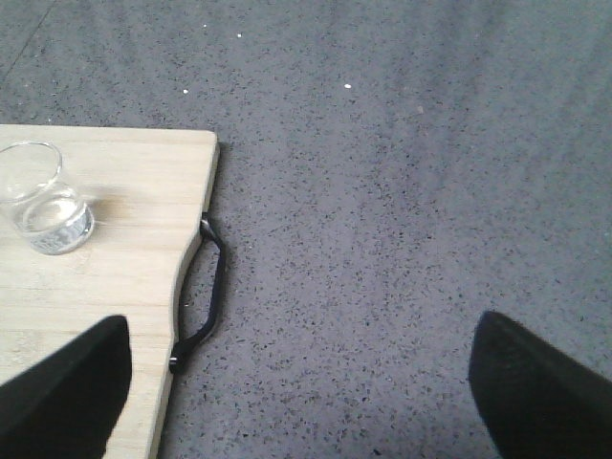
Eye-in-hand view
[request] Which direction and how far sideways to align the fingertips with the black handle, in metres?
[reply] 0.072 m to the left, approximately.
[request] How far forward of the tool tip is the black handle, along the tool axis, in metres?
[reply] It's 0.134 m.
